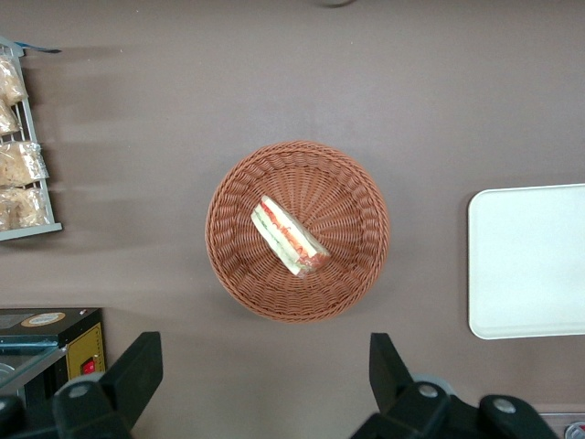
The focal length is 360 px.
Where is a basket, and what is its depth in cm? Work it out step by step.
Pixel: (312, 178)
Opposite edges: (206, 231), (388, 231)
Size in the image = 388 - 206 = 182 px
Actual size ≈ 29.0 cm
Depth = focal length × actual size / size in the image = 360 × 29.0 / 182 = 57.4 cm
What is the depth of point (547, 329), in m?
0.626
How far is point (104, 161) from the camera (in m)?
0.613
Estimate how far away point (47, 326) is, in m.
0.561
